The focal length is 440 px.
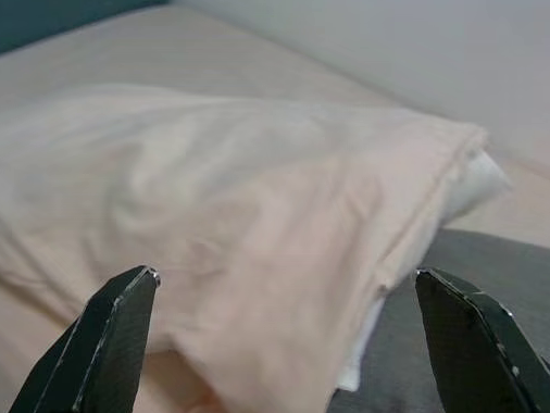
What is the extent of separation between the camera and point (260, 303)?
0.254 meters

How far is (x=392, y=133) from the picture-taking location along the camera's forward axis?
1.146 feet

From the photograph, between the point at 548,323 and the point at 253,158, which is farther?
the point at 253,158

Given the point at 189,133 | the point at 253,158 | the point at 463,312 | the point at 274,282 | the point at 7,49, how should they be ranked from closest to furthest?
the point at 463,312
the point at 274,282
the point at 253,158
the point at 189,133
the point at 7,49

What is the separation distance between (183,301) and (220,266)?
0.036 metres

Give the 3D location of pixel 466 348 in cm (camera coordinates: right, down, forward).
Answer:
(3.7, 2.8, 8.7)

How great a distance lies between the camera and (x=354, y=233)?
26.1cm

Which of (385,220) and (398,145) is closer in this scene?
(385,220)

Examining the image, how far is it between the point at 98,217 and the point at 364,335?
9.65 inches

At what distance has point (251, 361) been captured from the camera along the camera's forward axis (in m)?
0.242

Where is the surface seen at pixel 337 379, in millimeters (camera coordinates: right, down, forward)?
(32, 88, 224)

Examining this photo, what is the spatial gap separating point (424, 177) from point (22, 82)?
0.788 meters

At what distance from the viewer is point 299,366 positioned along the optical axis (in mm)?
230

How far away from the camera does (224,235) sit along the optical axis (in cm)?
29.3

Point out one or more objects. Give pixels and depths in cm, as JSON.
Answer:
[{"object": "cream pillow", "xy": [233, 216], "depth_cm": 29.8}]

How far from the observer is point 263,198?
30.0cm

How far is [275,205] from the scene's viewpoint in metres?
0.291

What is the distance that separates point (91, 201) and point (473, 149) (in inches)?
12.48
